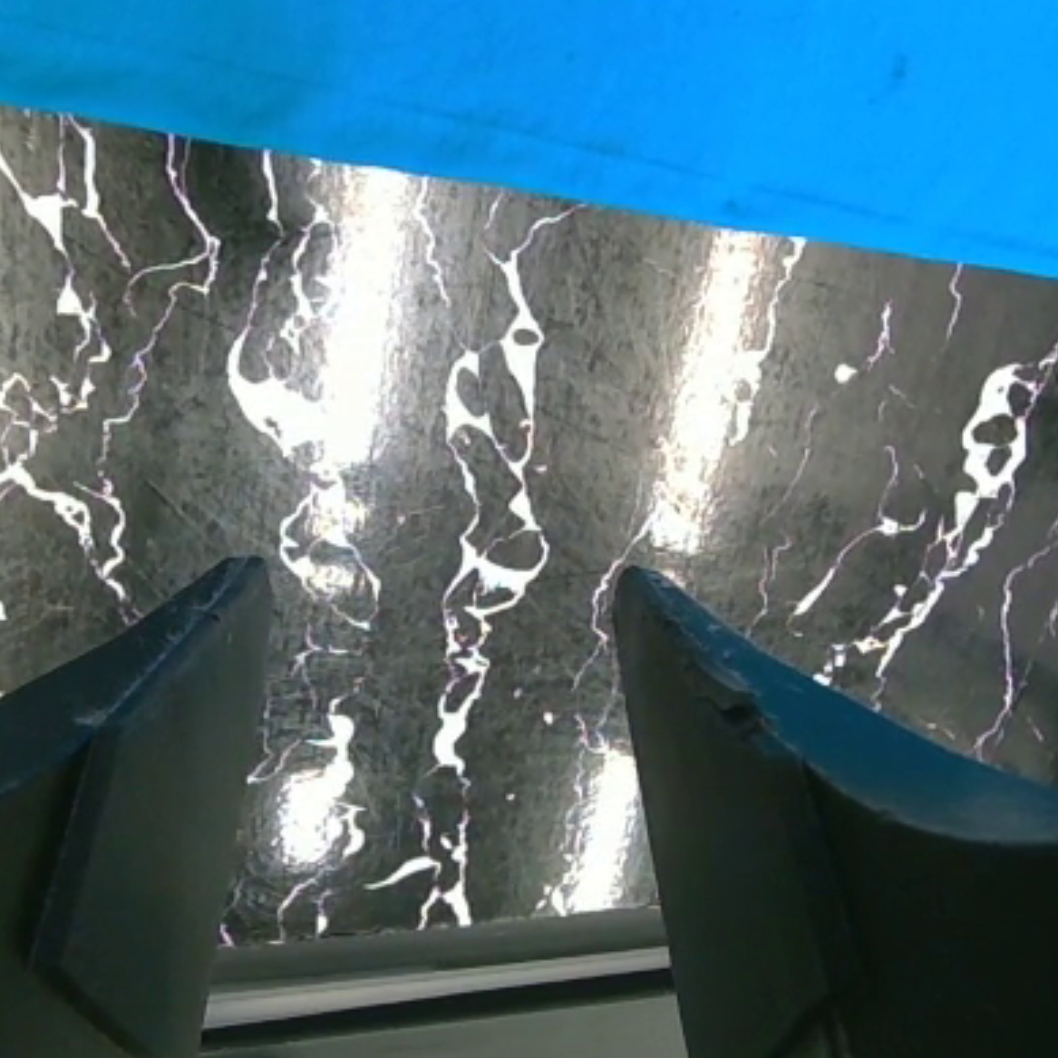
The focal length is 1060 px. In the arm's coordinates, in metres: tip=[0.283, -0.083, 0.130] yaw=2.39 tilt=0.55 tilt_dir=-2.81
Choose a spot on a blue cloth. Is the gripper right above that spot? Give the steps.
Blue cloth: pixel (956, 23)
Going straight down, the gripper lands at: (309, 348)
Error right in the image ≈ 0.163 m
Error up in the image ≈ 0.076 m
Image right, in the arm's axes = (cos(yaw), sin(yaw)) = (cos(2.39), sin(2.39)) = (-0.731, 0.683)
Image up, in the arm's axes = (-sin(yaw), cos(yaw)) = (-0.683, -0.731)
Move = error right × image right + error up × image up = 0.163 × (-0.731, 0.683) + 0.076 × (-0.683, -0.731) = (-0.171, 0.056) m
Target = tip + move = (0.283, -0.083) + (-0.171, 0.056) = (0.112, -0.027) m
Length of the move = √((-0.171)² + 0.056²) = 0.180 m
Lined up (within 0.02 m)? 0.180 ≥ 0.02, so no
